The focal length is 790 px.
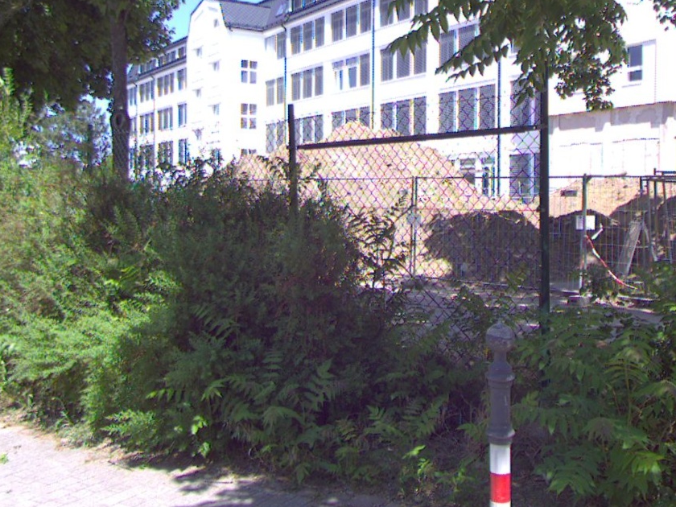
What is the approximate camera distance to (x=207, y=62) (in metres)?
73.8

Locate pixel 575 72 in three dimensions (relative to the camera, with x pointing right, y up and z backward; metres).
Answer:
(4.81, 3.52, -15.87)

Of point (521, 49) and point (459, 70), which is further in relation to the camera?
point (459, 70)

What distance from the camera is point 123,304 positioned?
5.15 meters

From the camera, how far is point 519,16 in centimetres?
332

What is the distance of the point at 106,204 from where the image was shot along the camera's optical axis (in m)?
5.40

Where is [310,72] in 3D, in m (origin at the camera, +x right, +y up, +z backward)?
(-2.31, 14.52, -65.76)

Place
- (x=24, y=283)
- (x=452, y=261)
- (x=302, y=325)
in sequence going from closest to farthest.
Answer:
(x=302, y=325) → (x=24, y=283) → (x=452, y=261)

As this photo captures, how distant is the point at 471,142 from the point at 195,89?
3620 cm

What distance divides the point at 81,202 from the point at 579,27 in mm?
3901

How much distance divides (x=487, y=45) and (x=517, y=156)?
145 feet

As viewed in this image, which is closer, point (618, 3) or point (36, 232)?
point (618, 3)

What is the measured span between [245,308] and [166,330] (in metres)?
0.51

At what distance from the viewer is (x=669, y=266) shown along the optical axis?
4.20m

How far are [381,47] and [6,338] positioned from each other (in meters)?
3.11

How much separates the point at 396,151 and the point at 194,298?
2197 centimetres

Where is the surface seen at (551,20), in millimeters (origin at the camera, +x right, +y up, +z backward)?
(935, 981, -3428)

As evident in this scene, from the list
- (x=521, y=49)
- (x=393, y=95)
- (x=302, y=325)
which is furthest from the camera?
(x=393, y=95)

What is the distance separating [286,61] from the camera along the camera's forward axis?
68.5 metres

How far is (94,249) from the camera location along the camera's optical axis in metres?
6.12

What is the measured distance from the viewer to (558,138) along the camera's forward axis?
39.4 m

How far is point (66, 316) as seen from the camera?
519 centimetres

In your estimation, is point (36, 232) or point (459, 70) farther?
point (36, 232)
